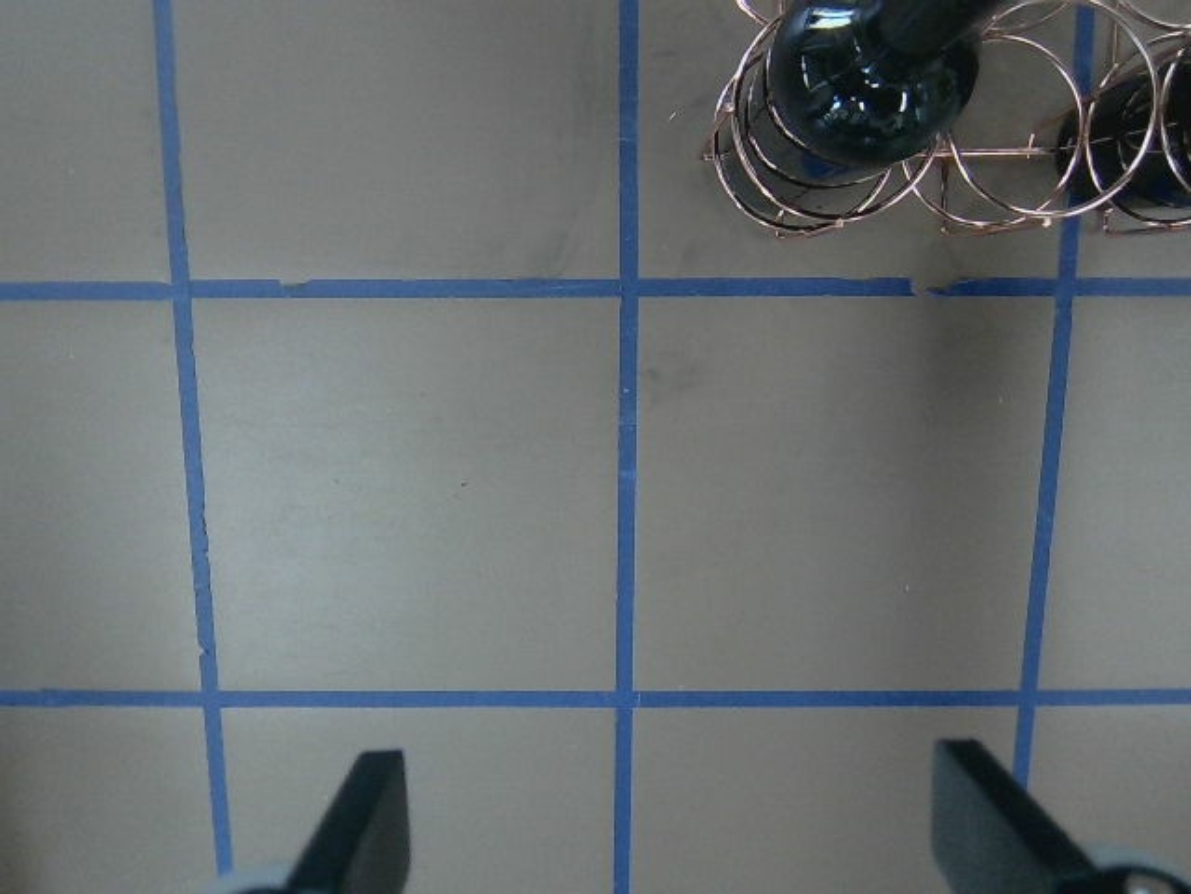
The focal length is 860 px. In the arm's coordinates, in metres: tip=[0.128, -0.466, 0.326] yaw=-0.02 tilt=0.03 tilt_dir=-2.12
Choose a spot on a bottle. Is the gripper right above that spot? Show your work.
Bottle: at (866, 79)
Where the gripper would land: (630, 483)
Gap right in the image ≈ 0.075 m
Gap up in the image ≈ 0.163 m
Image right, in the arm's axes = (cos(yaw), sin(yaw)) = (cos(-0.02), sin(-0.02)) = (1.000, -0.020)
Image up, in the arm's axes = (-sin(yaw), cos(yaw)) = (0.020, 1.000)
Move = gap right × image right + gap up × image up = 0.075 × (1.000, -0.020) + 0.163 × (0.020, 1.000) = (0.078, 0.162) m
New position = tip + move = (0.128, -0.466) + (0.078, 0.162) = (0.206, -0.304) m
Length of the move = √(0.078² + 0.162²) = 0.180 m
Lined up (within 0.02 m)? 0.180 ≥ 0.02, so no
